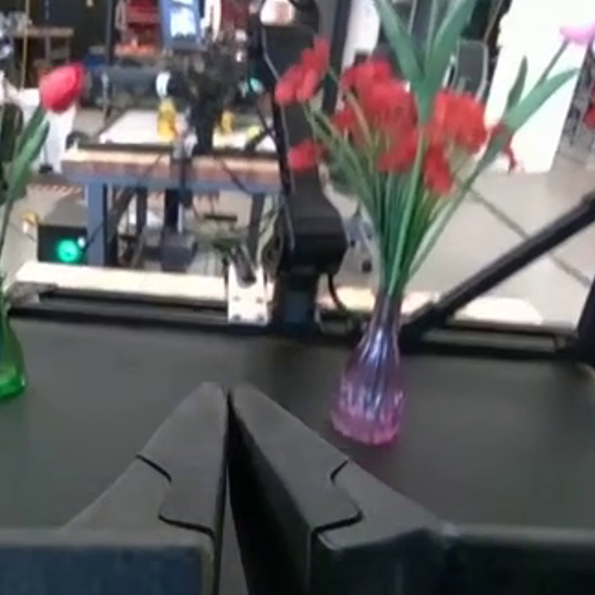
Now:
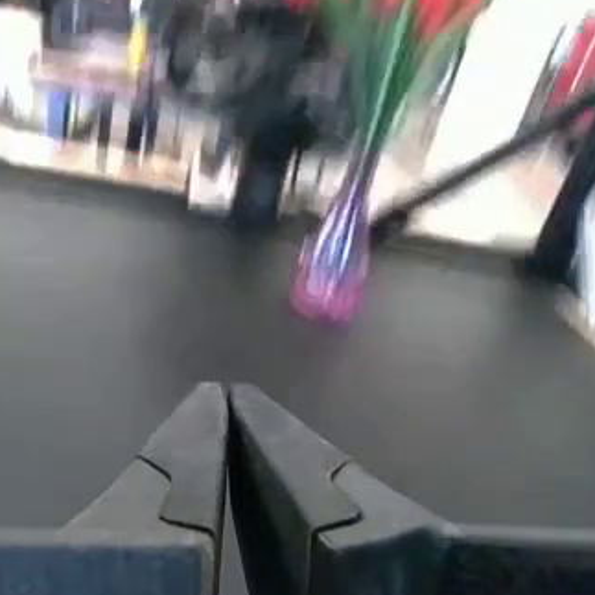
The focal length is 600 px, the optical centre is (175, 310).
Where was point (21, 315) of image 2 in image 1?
[84, 479]
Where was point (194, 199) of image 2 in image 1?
[233, 312]
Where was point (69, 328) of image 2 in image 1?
hidden
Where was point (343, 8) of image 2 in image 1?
[353, 164]
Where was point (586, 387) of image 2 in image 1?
out of view
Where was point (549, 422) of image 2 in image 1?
out of view
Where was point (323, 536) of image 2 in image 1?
on the gripper
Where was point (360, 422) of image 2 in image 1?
hidden
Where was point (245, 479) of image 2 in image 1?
on the gripper
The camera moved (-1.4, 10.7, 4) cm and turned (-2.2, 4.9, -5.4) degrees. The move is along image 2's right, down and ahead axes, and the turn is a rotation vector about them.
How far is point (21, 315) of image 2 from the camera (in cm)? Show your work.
In image 1: (84, 479)
Lens distortion: small
Without the rotation = (84, 479) rotated by (2.2, -4.9, 5.4) degrees = (17, 445)
Shift in y = 445 − 315 = 130 px
Pixels from centre = 445 − 310 = 135 px
Depth = (focal length × move down − pixels from centre × move ahead) ÷ shift = (600 × 10.7 − 135 × 4) ÷ 130 = (6420 − 540) ÷ 130 = 5880 ÷ 130 = 45.2 cm
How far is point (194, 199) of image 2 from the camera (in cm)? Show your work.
In image 1: (233, 312)
Lens distortion: small
Without the rotation = (233, 312) rotated by (2.2, -4.9, 5.4) degrees = (182, 292)
Shift in y = 292 − 199 = 93 px
Pixels from centre = 292 − 310 = -18 px
Depth = (focal length × move down − pixels from centre × move ahead) ÷ shift = (600 × 10.7 − (-18) × 4) ÷ 93 = (6420 − (-72)) ÷ 93 = 6492 ÷ 93 = 69.8 cm
